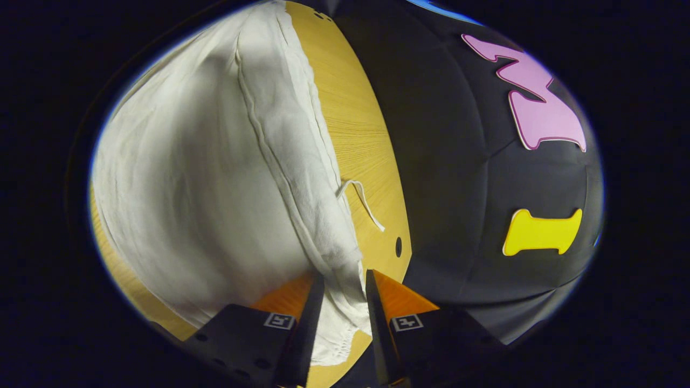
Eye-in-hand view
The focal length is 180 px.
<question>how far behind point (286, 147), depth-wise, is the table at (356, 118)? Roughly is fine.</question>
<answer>about 14 cm</answer>
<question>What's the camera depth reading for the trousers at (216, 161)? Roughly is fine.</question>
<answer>about 8 cm</answer>
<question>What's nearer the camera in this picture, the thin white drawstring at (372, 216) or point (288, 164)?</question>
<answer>point (288, 164)</answer>
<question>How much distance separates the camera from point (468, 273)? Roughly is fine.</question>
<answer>about 42 cm</answer>
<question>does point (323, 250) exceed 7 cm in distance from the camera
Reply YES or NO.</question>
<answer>YES</answer>
